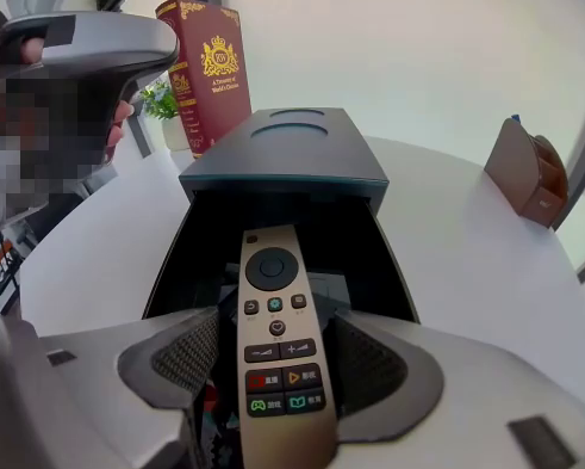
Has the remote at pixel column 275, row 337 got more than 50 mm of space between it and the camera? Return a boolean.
True
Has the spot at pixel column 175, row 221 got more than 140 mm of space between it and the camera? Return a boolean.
True
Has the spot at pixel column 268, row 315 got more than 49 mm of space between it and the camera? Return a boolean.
True
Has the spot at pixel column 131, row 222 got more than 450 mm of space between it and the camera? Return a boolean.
False
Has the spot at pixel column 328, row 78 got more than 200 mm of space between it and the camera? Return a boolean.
True
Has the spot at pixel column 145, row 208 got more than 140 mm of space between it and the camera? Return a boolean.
True
